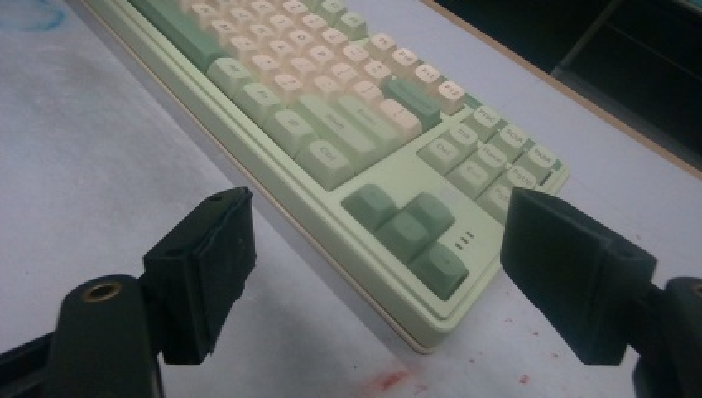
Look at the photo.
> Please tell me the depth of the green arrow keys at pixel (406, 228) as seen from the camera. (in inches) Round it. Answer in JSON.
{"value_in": 6}
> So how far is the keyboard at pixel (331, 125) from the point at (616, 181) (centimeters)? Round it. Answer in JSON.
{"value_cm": 26}
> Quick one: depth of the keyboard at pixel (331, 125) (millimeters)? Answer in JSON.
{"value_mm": 174}
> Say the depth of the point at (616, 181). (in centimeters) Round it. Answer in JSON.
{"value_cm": 29}
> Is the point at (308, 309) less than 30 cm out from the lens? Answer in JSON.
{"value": true}
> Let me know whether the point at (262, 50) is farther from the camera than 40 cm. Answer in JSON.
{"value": false}
